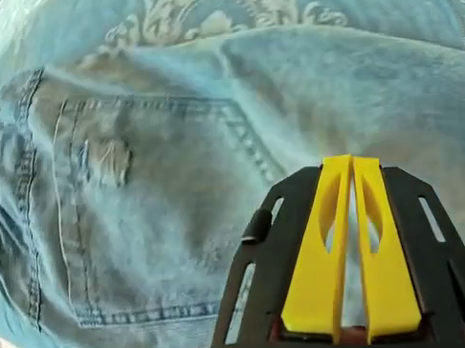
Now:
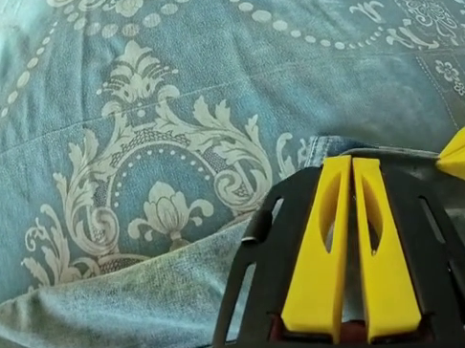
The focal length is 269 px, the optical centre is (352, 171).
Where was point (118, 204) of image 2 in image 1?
[185, 19]
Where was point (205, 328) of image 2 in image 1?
[205, 88]
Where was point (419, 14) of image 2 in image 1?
out of view
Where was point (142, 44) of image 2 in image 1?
out of view
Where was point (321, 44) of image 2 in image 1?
out of view
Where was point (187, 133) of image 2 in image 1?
out of view
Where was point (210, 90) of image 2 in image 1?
out of view
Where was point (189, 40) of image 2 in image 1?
out of view
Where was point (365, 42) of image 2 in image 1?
out of view
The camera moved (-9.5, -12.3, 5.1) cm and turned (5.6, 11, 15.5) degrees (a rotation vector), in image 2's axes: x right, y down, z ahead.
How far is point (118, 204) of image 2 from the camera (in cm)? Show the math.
Same point in image 1: (185, 19)
Lens distortion: too large to triangulate
Depth ≈ 18.0 cm
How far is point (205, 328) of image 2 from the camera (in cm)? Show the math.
Same point in image 1: (205, 88)
Lens distortion: too large to triangulate
Depth ≈ 15.4 cm
